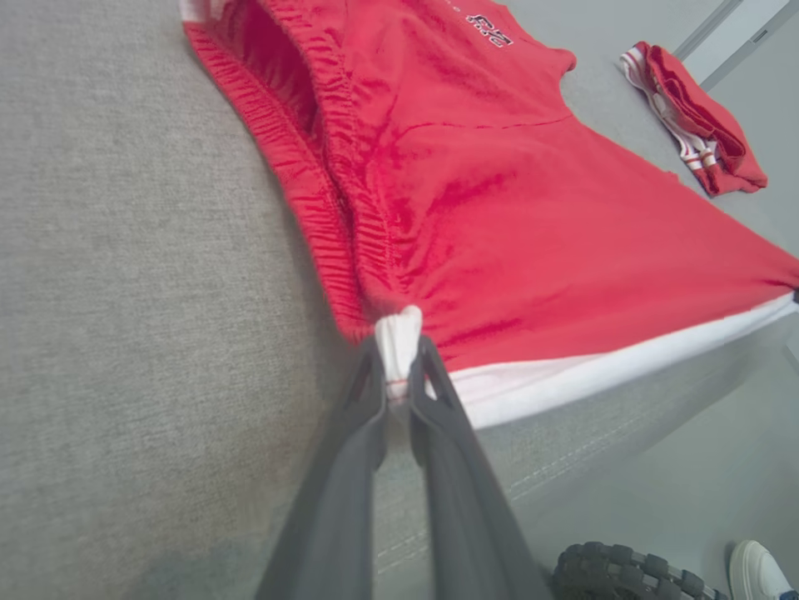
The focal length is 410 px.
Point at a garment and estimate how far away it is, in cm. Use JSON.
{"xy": [702, 126], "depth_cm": 38.8}
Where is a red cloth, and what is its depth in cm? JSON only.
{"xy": [483, 215], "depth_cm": 17.8}
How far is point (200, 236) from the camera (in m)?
0.141
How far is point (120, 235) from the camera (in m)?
0.129
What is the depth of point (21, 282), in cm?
11.2
